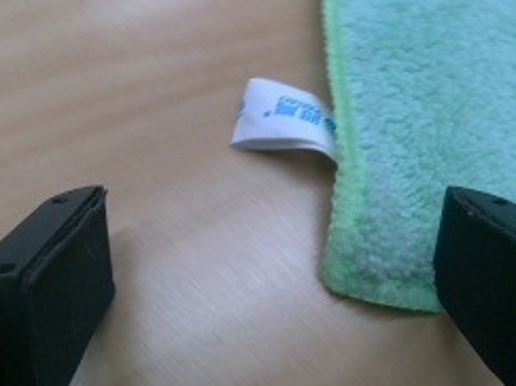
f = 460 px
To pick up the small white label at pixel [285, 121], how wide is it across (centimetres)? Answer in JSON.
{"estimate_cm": 2.5}

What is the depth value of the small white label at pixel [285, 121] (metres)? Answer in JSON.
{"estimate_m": 0.117}

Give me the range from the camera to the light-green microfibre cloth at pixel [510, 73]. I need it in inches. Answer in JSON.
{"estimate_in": 5.1}

